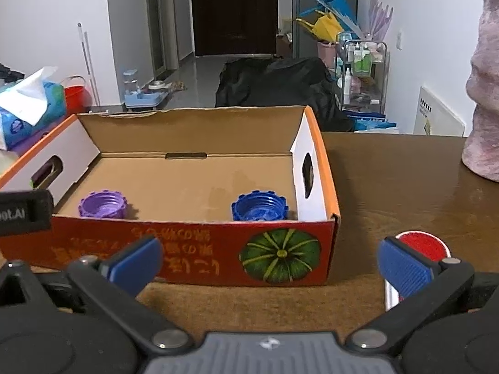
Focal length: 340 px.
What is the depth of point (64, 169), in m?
0.369
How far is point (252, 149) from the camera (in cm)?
44.5
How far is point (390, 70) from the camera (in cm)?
177.0
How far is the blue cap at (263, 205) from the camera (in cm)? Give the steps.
Physical size: about 5.2 cm
Opposite edges: (232, 205), (287, 205)
Size in the image = 287 - 232 = 55 px
Distance from the camera = focal length * physical size / size in the image = 340 * 5.2 / 55 = 32.1 cm
